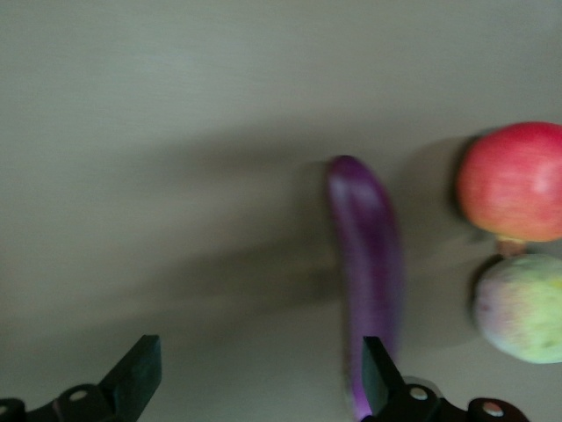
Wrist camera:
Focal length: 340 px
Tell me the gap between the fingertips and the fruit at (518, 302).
20.1 cm

